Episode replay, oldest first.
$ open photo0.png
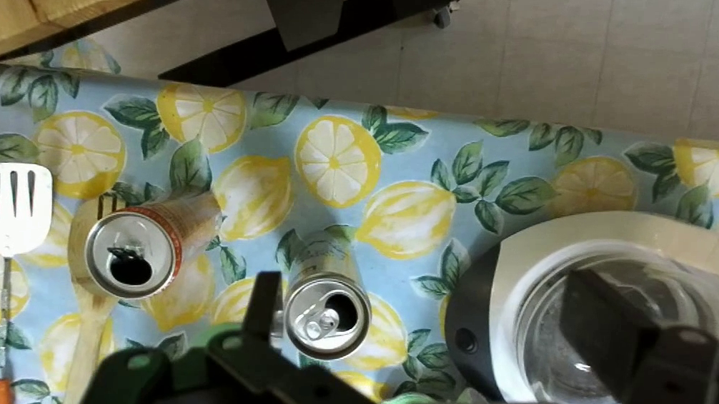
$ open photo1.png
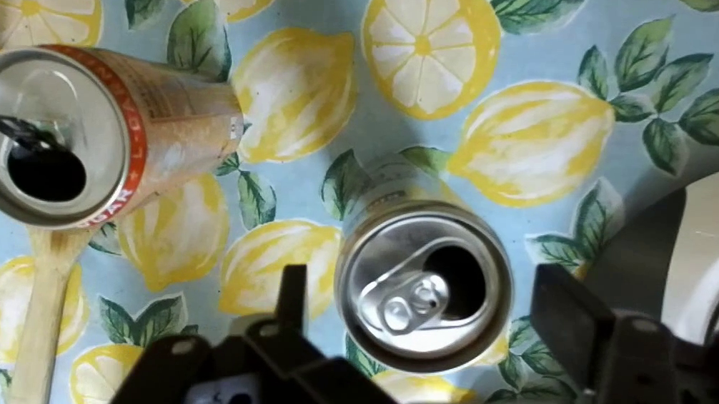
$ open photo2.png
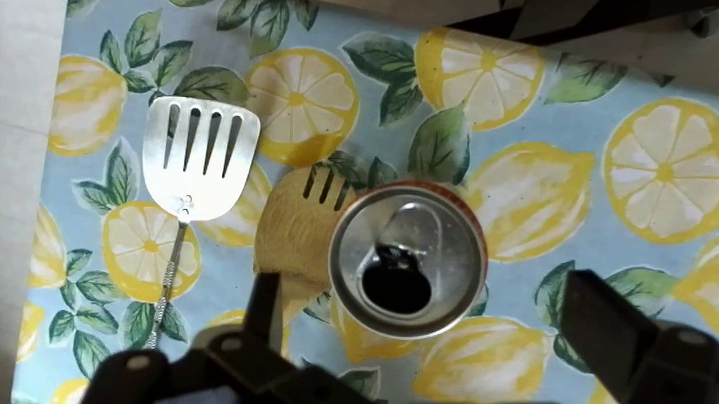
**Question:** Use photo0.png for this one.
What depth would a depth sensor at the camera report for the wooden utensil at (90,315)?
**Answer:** About 455 millimetres.

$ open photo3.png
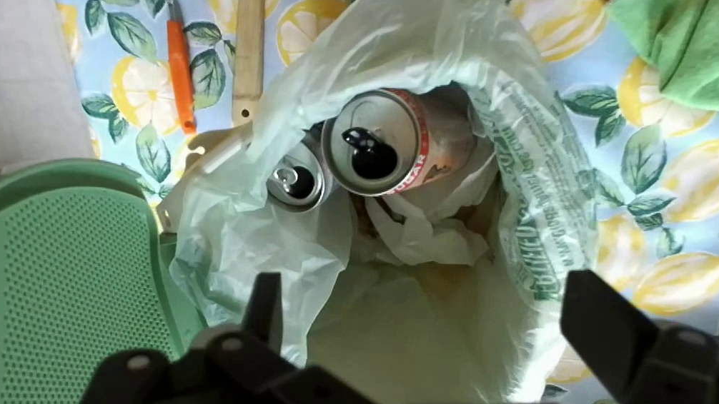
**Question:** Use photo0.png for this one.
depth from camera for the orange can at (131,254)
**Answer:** The orange can at (131,254) sits about 303 millimetres away.

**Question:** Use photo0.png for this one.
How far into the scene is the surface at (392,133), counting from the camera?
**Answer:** The depth is 463 millimetres.

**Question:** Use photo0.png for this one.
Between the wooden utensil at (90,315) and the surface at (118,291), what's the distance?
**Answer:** Around 180 millimetres, point to point.

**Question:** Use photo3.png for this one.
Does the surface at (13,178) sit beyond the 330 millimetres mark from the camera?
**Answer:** nope

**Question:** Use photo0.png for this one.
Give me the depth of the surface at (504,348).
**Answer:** Roughly 445 millimetres from the viewpoint.

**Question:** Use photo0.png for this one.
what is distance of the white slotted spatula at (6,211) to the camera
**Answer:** Close to 428 millimetres.

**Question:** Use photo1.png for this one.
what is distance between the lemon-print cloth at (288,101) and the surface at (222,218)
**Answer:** They're about 82 millimetres apart.

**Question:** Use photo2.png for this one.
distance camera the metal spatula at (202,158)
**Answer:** About 336 millimetres from the camera.

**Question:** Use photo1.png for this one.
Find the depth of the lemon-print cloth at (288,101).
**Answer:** Roughly 302 millimetres.

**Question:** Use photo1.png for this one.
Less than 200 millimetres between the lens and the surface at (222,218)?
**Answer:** nope

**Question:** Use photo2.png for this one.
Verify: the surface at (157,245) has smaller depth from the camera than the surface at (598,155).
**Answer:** nope

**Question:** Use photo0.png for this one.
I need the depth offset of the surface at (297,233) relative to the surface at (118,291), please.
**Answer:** by 159 millimetres

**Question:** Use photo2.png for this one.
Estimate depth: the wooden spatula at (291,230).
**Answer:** 341 millimetres from the camera.

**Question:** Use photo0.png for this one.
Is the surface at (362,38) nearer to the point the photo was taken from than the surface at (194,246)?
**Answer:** nope

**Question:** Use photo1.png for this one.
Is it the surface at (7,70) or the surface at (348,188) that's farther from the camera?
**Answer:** The surface at (348,188) is further.

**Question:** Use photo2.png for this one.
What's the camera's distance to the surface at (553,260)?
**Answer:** It's about 324 millimetres away.

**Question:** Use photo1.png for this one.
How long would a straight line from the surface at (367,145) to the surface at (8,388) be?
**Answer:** About 296 millimetres apart.

